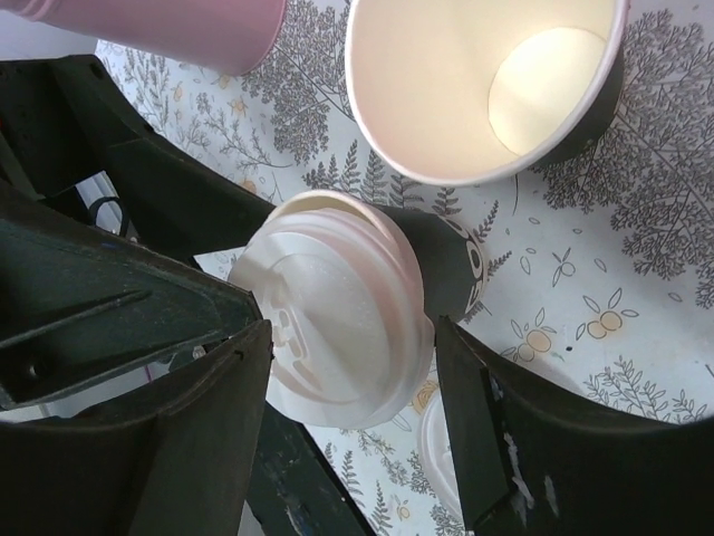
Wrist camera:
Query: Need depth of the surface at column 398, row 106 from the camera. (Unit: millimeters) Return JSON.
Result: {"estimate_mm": 165}
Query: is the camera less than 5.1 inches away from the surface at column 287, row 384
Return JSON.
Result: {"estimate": false}
